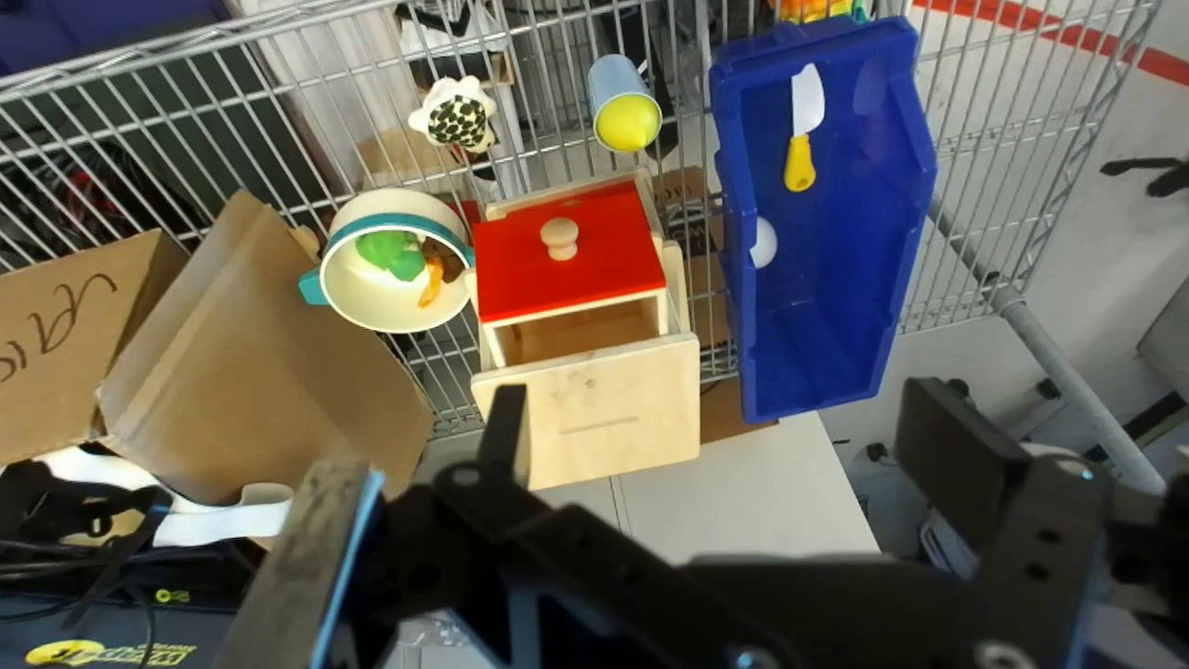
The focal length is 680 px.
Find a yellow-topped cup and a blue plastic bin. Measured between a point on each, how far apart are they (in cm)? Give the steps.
Yellow-topped cup: at (625, 110), depth ≈ 46.9 cm
Blue plastic bin: at (815, 305), depth ≈ 70.5 cm
Difference across the image ≈ 24.2 cm
Depth difference = 70.5 − 46.9 = 23.6 cm
Distance = √(difference across the image² + depth difference²) = √(24.2² + 23.6²) = 33.8 cm
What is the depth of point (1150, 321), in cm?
215.0
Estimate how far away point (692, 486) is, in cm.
142.3
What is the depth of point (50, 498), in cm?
46.3
